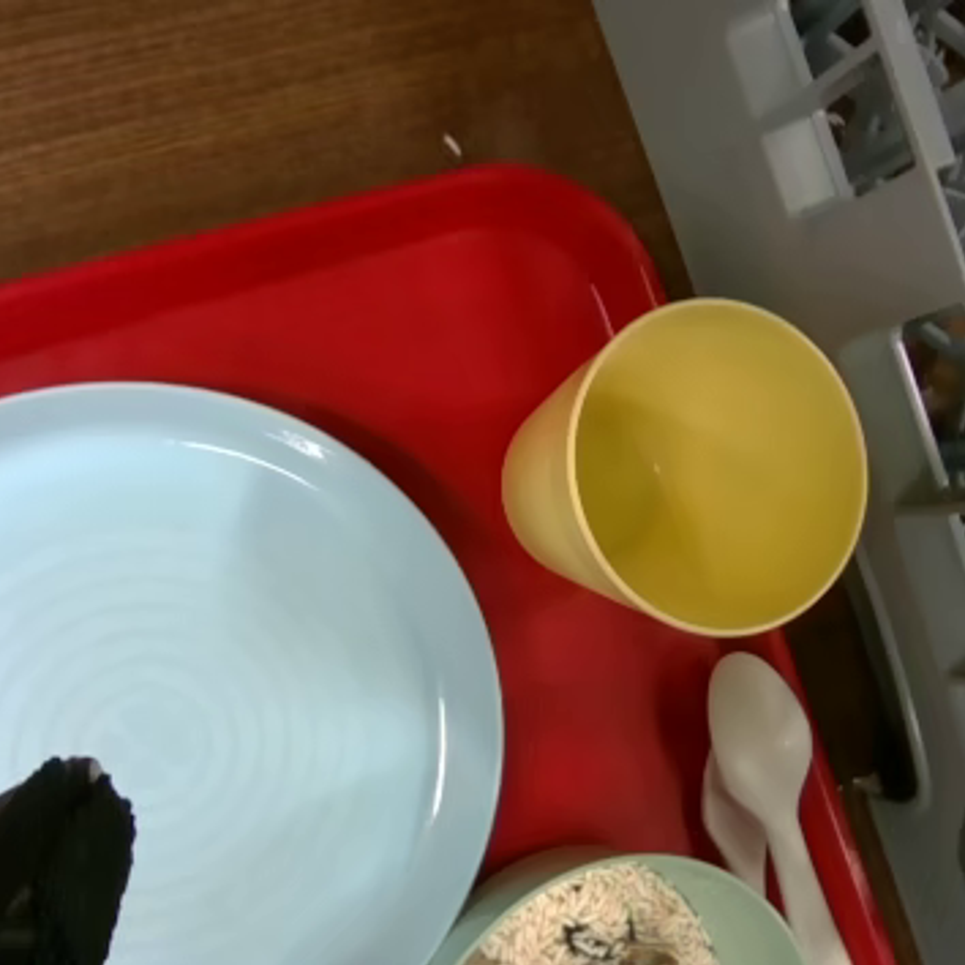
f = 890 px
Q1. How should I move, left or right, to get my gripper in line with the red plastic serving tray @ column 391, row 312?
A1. left

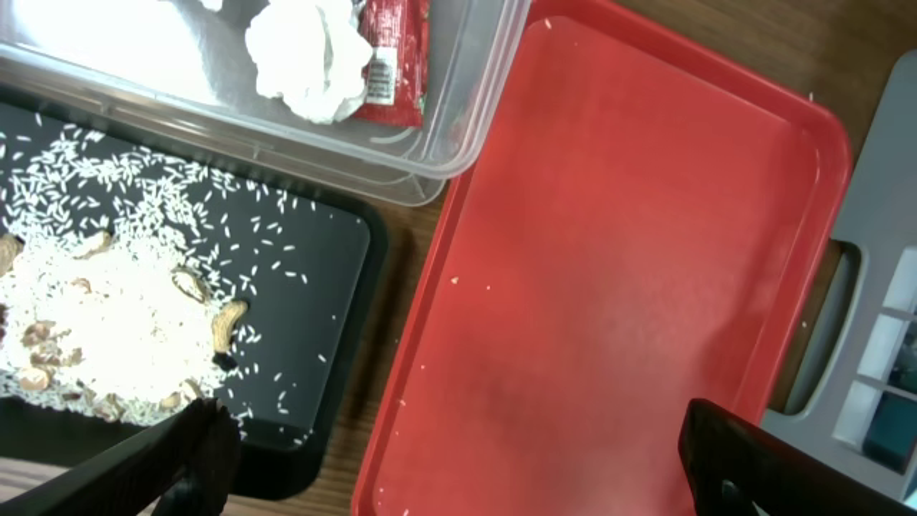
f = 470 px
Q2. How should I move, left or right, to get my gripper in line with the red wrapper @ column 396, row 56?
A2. left

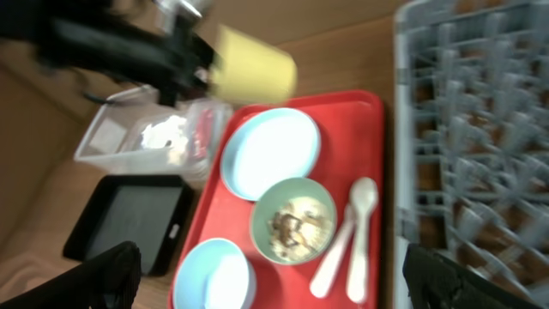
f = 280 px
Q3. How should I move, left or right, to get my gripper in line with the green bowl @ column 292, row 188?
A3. right

